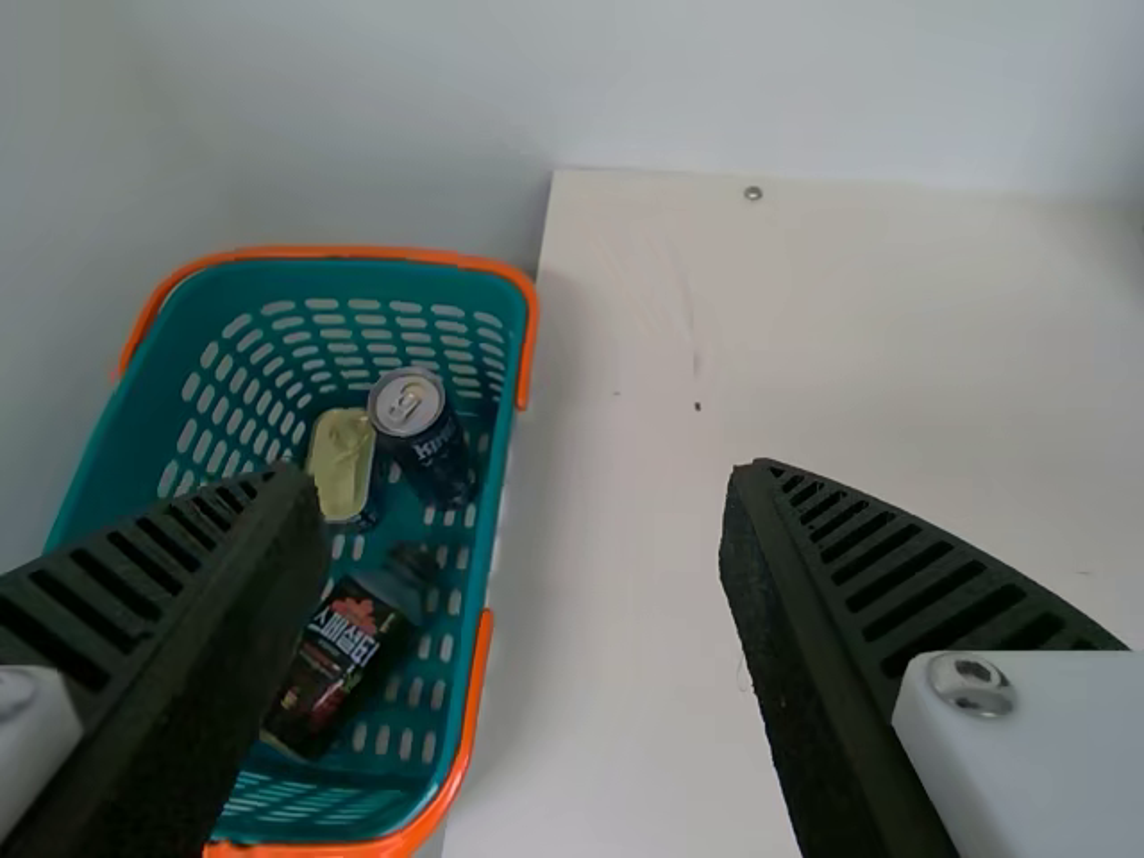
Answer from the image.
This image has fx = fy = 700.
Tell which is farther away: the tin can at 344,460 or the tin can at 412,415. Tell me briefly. The tin can at 344,460 is deeper.
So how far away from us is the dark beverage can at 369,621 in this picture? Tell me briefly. About 50.2 centimetres from the camera.
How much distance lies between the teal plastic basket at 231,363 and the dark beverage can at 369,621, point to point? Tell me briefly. ~22.7 centimetres
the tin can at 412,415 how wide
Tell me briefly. About 5.3 centimetres, judging by the image.
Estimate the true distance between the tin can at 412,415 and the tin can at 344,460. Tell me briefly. roughly 13.1 centimetres
